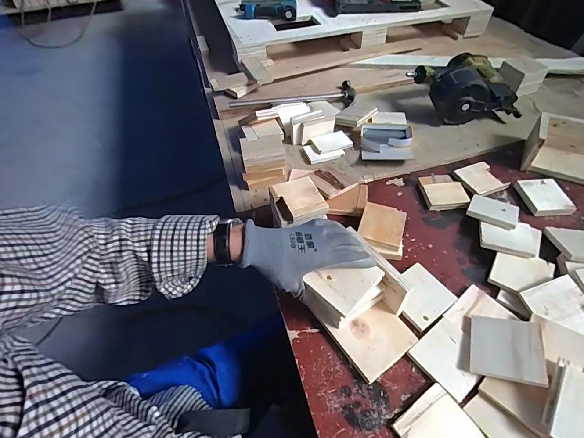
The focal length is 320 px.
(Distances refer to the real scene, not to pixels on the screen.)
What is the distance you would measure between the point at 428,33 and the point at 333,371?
1.182 m

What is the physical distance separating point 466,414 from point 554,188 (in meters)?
0.523

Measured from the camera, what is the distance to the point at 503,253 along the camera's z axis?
559 mm

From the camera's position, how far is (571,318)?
0.474 metres

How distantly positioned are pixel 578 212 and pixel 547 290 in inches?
10.24

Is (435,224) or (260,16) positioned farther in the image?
(260,16)

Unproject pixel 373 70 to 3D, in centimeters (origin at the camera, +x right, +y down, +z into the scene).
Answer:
(25.9, -46.9, 100.2)

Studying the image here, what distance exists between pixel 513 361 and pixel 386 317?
17.8cm

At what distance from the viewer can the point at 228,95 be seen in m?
0.924

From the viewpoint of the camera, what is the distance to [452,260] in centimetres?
58.9

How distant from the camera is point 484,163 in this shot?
0.724m

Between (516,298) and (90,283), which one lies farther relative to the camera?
(516,298)

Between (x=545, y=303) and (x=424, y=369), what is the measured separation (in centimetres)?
22.7

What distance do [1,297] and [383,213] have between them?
0.547 metres

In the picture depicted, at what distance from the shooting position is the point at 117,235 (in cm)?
39.2

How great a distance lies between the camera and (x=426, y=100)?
37.04 inches

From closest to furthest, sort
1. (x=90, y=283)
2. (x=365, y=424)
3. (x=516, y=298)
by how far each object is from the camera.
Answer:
(x=90, y=283) → (x=365, y=424) → (x=516, y=298)

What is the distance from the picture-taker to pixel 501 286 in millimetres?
533

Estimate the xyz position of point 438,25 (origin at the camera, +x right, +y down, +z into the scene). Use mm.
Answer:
(521, -690, 1116)

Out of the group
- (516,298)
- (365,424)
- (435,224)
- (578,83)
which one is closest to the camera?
(365,424)

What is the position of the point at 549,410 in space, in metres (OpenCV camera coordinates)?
(0.325, 0.242, 0.392)

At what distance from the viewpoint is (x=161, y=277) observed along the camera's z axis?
0.407 metres
